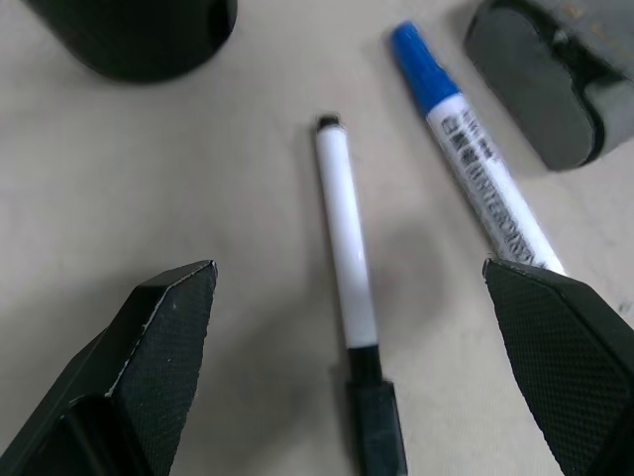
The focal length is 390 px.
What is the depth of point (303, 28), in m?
0.138
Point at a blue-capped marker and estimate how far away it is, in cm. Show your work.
Location: (502, 210)
Edges: (452, 165), (492, 143)
Size in the image = √((492 − 452)² + (165 − 143)²) = 46 px
True size ≈ 1.3 cm
Distance from the camera = focal length × true size ÷ size in the image = 390 × 1.3 ÷ 46 = 11.0 cm
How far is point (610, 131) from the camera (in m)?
0.107
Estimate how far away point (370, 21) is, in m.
0.142
